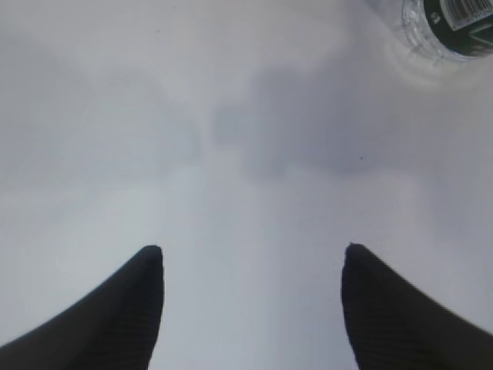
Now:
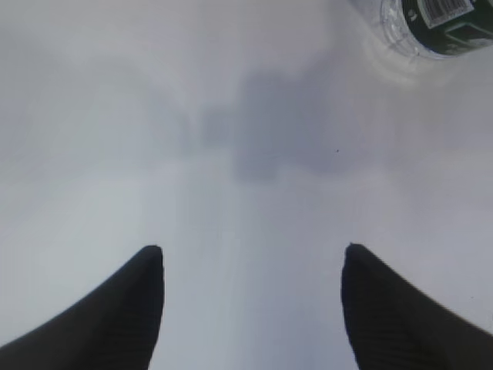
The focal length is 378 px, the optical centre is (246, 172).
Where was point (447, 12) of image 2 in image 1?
[471, 14]
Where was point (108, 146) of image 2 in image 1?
[132, 155]
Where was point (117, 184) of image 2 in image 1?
[141, 193]
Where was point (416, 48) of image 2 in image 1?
[439, 51]
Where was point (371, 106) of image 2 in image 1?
[394, 110]
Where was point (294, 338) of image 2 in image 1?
[319, 347]
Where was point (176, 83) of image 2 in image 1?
[198, 93]
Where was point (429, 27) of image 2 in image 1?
[453, 29]
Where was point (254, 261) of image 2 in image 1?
[277, 269]
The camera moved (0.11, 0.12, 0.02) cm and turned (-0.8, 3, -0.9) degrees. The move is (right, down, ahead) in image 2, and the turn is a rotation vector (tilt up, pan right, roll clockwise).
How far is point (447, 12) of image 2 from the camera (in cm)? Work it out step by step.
In image 1: (471, 14)
Lens distortion: small
Corrected for the turn = (471, 14) rotated by (0.8, -3, 0.9) degrees = (449, 16)
Parallax in y = 16 - 12 = 4 px, too small to triangulate
Estimated depth ≈ 17.6 cm
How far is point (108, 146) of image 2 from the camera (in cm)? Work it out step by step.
In image 1: (132, 155)
Lens distortion: small
Corrected for the turn = (132, 155) rotated by (0.8, -3, 0.9) degrees = (110, 147)
Parallax in x = 110 - 108 = 2 px, too small to triangulate
Estimated depth ≈ 22.2 cm
